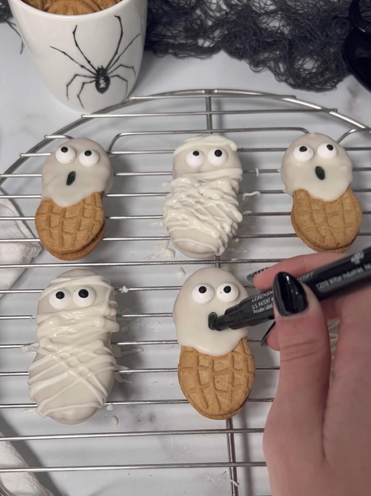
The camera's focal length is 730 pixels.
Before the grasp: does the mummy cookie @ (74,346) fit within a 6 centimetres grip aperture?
Yes.
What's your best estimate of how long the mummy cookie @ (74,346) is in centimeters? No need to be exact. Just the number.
7
